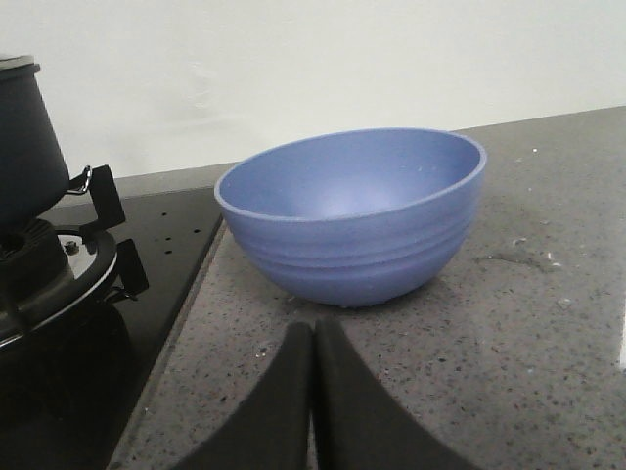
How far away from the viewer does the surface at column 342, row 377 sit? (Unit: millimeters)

I'd estimate 85 mm.

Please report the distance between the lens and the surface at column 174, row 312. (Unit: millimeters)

Estimated at 287 mm.

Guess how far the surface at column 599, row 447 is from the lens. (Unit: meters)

Depth: 0.172 m.

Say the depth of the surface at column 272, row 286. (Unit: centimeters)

30.7 cm, roughly.

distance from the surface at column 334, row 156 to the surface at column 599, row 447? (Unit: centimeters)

About 23.4 cm.

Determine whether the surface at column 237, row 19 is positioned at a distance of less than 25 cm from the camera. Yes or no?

No.

